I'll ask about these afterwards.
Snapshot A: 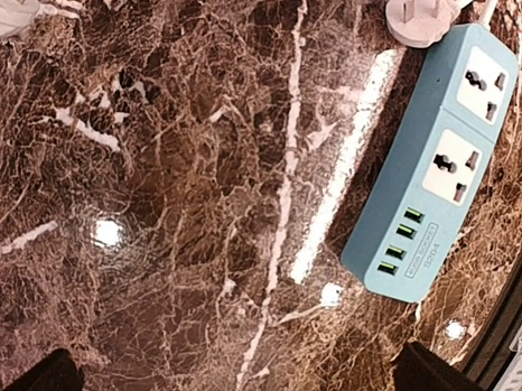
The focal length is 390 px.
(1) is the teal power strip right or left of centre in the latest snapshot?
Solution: Right.
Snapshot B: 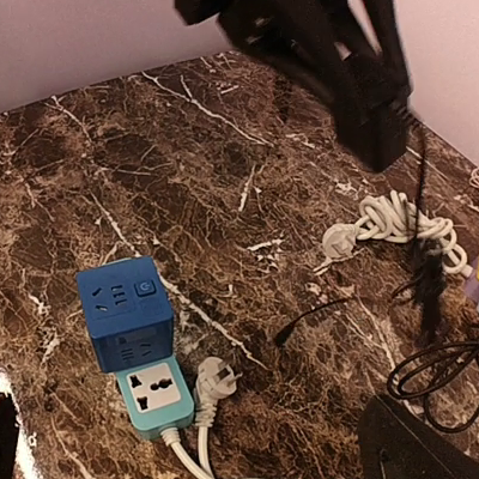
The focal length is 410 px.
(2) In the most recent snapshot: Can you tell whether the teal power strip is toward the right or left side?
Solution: Left.
